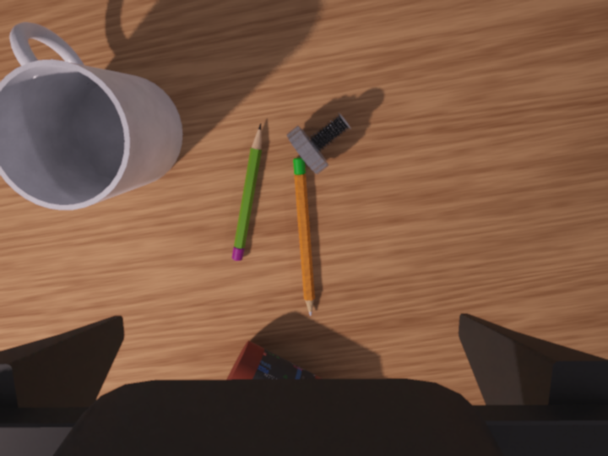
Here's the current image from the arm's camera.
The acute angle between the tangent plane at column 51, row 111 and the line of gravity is 0°.
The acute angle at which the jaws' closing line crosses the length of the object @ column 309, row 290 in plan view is 86°.
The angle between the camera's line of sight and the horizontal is 77°.
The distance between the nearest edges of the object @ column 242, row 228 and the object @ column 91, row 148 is 6 cm.
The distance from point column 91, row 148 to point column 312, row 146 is 18 cm.
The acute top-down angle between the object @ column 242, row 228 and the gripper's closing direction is 78°.
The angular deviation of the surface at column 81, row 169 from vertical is 0°.
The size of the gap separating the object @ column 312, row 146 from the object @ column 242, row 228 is 2 cm.
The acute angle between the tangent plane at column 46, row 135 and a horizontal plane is 90°.
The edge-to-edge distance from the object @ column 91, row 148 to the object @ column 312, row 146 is 8 cm.
